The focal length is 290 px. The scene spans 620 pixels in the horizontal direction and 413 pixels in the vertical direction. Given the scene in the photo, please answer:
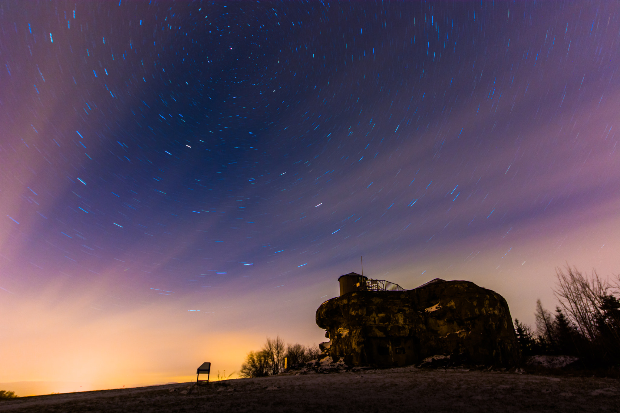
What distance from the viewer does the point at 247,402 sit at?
12.4 meters

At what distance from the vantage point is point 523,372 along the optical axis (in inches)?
829

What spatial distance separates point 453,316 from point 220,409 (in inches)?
977

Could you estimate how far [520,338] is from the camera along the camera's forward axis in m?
46.8

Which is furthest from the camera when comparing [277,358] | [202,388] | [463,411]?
[277,358]

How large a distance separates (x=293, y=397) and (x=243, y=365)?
56953 mm

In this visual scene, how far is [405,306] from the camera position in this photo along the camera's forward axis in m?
31.9

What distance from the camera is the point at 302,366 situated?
30031 mm

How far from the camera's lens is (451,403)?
38.4 feet

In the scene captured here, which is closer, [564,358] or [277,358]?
[564,358]

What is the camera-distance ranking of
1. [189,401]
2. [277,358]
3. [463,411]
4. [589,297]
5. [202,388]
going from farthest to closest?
[277,358]
[589,297]
[202,388]
[189,401]
[463,411]

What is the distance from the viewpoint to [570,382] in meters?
16.0

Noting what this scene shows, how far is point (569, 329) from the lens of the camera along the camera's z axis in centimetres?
3291

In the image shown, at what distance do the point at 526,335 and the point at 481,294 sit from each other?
29140 mm

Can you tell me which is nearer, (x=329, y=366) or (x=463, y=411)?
(x=463, y=411)

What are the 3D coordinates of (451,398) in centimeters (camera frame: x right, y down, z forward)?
(617, 837, 1269)

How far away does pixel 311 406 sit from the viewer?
11500 mm

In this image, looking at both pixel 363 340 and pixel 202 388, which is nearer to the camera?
pixel 202 388

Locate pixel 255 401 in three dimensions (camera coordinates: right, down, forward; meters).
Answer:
(-2.36, 8.43, 12.52)

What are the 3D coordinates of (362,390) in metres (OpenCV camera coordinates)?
(2.69, 9.47, 14.95)

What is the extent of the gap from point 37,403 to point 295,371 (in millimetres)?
19841

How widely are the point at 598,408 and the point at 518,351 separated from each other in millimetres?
21916

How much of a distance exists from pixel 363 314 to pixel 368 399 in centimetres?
1961
